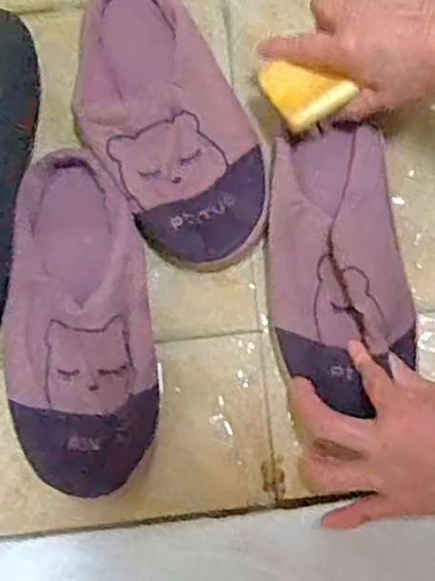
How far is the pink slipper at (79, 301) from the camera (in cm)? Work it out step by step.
Edges: (55, 151), (95, 498)
Actual size parallel to the image plane ≈ 25.1 cm
Apparent size = √((95 − 55)² + (498 − 151)²) = 349 px
Focal length ≈ 680 px
Distance = focal length × actual size / apparent size = 680 × 25.1 / 349 = 48.9 cm
